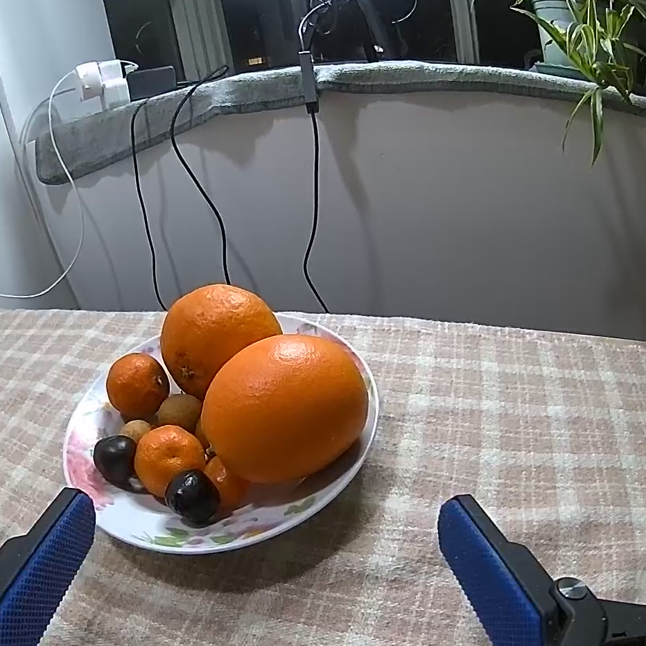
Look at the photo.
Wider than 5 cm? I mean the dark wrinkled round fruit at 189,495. no
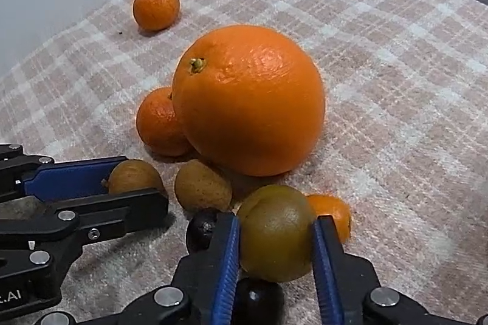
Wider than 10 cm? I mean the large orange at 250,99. no
